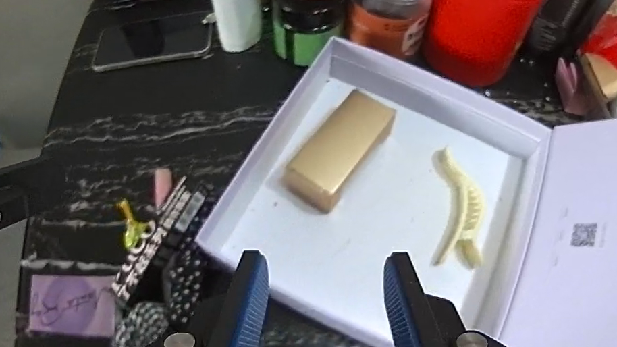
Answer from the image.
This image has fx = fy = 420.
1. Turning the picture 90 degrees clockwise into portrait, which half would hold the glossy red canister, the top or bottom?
bottom
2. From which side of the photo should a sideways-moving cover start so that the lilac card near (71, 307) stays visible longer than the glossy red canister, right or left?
right
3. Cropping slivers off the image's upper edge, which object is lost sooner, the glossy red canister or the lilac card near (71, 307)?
the glossy red canister
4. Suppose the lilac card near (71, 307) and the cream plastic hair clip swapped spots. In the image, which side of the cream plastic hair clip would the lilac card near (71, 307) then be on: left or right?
right
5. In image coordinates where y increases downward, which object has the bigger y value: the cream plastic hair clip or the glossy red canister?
the cream plastic hair clip
